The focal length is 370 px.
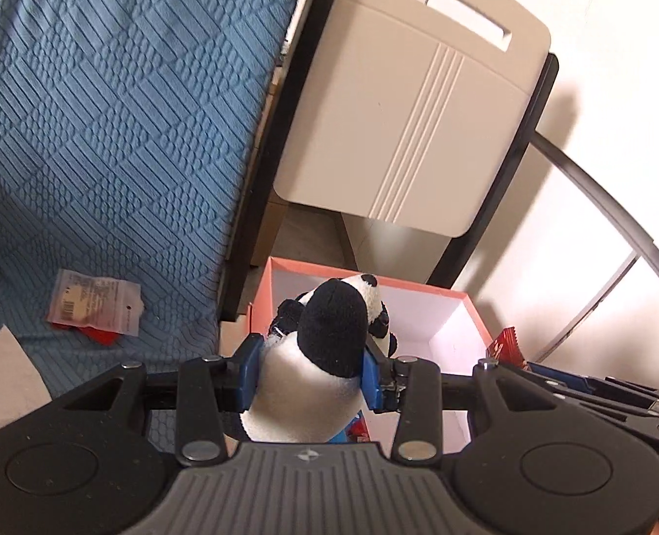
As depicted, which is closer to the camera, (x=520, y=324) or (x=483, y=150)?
(x=483, y=150)

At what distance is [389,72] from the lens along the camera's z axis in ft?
1.165

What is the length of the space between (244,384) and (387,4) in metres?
0.380

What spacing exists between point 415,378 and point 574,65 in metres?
0.703

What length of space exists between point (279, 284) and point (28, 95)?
38.6 cm

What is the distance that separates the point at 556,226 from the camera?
1.656ft

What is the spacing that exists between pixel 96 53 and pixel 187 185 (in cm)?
18.5

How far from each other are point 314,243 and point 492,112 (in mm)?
953

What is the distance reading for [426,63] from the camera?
14.04 inches

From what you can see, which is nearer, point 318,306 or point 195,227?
point 318,306

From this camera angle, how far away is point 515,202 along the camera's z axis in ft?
1.993

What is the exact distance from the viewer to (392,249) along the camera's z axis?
105.1cm

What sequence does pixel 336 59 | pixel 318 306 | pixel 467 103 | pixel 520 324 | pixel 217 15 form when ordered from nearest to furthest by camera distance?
pixel 318 306
pixel 217 15
pixel 336 59
pixel 467 103
pixel 520 324

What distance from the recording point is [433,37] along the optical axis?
1.111 feet

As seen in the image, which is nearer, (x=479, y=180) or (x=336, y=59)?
(x=336, y=59)

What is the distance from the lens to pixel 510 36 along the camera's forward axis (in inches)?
13.90

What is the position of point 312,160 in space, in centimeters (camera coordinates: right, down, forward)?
(-1.8, -12.0, 39.8)

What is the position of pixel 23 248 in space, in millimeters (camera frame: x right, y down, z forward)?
(-404, -22, 359)

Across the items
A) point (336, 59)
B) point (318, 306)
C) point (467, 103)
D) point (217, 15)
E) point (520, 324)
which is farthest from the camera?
point (520, 324)

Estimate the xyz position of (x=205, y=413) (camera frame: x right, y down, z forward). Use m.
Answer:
(-0.027, 0.032, 0.073)

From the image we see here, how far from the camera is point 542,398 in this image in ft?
0.254

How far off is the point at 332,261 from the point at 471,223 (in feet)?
2.580

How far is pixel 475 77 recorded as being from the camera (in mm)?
378
